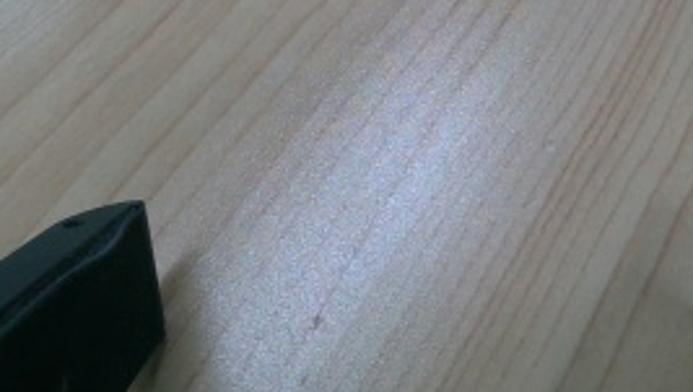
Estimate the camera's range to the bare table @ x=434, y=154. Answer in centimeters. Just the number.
10.9
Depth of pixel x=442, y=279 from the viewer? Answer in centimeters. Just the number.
9.8
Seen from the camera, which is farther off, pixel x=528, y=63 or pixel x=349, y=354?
pixel x=528, y=63
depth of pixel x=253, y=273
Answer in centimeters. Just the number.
10.1
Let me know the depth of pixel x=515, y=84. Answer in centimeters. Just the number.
11.5
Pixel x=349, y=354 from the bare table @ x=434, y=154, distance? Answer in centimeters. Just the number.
4.1
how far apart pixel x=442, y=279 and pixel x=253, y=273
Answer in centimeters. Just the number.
3.3
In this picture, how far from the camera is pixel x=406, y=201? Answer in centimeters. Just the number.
10.5
